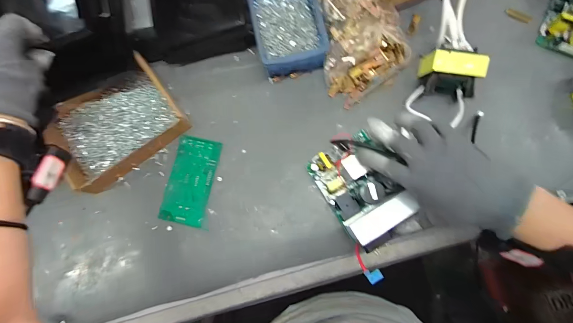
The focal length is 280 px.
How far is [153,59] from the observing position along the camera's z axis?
43.4cm

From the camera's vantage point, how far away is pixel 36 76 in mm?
306

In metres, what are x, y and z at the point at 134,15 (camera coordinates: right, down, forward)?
(-0.227, -0.219, 0.415)

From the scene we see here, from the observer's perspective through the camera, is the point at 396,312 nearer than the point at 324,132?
No

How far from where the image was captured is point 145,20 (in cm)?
41.1

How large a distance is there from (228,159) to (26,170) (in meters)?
0.220

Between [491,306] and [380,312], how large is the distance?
2.512 ft

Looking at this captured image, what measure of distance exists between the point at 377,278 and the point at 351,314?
14.0 centimetres

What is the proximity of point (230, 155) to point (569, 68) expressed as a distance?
48.5 cm

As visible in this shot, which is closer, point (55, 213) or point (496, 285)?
point (55, 213)

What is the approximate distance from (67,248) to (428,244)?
1.618 ft

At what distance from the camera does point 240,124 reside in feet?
1.354

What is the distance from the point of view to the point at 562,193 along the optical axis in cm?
36.5

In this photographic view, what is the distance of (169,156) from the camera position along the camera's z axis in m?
0.406

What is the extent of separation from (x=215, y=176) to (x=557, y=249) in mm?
380

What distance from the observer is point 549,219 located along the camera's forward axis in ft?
0.818

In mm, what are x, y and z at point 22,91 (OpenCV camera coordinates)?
(-281, -74, 296)

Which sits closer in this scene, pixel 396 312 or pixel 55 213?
pixel 55 213

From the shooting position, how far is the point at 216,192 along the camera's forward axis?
0.392m

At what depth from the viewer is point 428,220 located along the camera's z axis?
30.7cm

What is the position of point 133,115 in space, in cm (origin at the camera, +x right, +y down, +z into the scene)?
(-22.7, -6.8, 41.2)

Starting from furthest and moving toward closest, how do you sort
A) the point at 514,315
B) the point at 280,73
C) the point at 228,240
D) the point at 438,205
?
the point at 514,315, the point at 280,73, the point at 228,240, the point at 438,205

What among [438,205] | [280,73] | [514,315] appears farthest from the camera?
[514,315]
